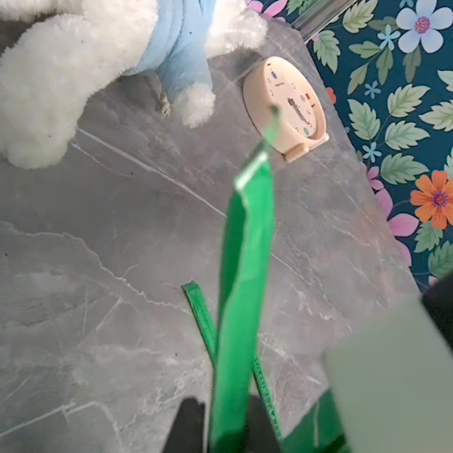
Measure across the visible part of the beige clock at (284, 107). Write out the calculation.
Physical size: about 12.0 cm
Edges: (256, 66), (312, 148)
Size in pixels = sqrt((312 - 256)^2 + (148 - 66)^2) = 99 px
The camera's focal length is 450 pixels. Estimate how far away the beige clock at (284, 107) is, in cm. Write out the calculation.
Distance = focal length * physical size / size in pixels = 450 * 12.0 / 99 = 54.5 cm
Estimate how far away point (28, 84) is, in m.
0.293
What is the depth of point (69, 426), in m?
0.274
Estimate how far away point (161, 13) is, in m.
0.362
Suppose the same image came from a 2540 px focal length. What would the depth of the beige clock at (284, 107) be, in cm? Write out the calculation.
Distance = focal length * physical size / size in pixels = 2540 * 12.0 / 99 = 307.9 cm
